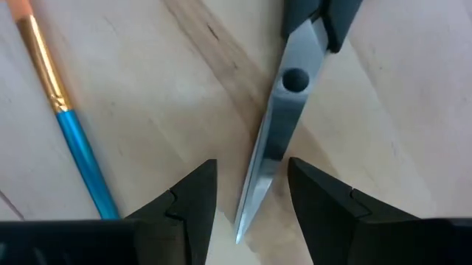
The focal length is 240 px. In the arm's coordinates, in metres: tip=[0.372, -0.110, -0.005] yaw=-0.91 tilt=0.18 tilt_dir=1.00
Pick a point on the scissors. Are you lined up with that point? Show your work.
Scissors: pixel (276, 140)
Spot straight below the gripper: (258, 171)
Error right in the image ≈ 0.007 m
Error up in the image ≈ 0.014 m
Image right, in the arm's axes = (cos(yaw), sin(yaw)) = (cos(-0.91), sin(-0.91)) = (0.614, -0.790)
Image up, in the arm's axes = (-sin(yaw), cos(yaw)) = (0.790, 0.614)
Move = error right * image right + error up * image up = 0.007 * (0.614, -0.790) + 0.014 * (0.790, 0.614) = (0.015, 0.003) m
New position = tip + move = (0.372, -0.110) + (0.015, 0.003) = (0.387, -0.107) m
Length of the move = sqrt(0.015^2 + 0.003^2) = 0.015 m
Lined up (within 0.02 m)? 0.015 < 0.02, so yes
